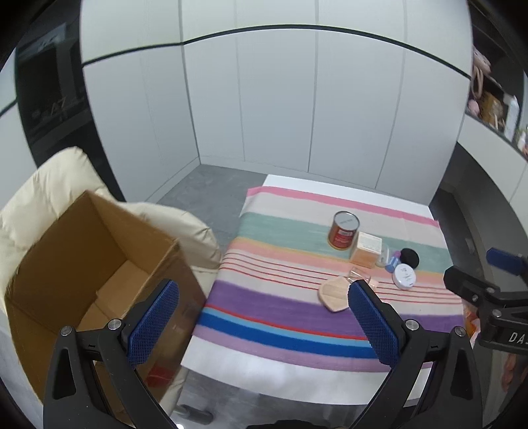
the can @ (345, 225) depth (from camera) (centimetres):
37.2
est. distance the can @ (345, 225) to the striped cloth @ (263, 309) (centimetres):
22.0
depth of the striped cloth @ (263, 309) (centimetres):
32.0
